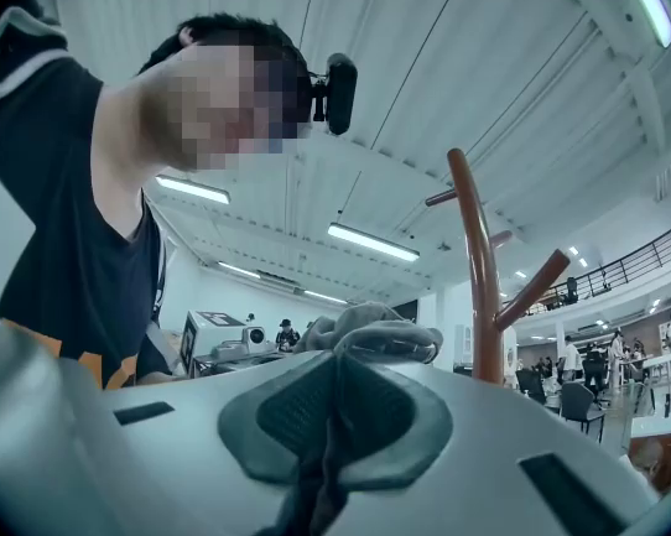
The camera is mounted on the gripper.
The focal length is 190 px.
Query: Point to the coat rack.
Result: x=479, y=296
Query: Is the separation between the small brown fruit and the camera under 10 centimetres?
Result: No small brown fruit in this image
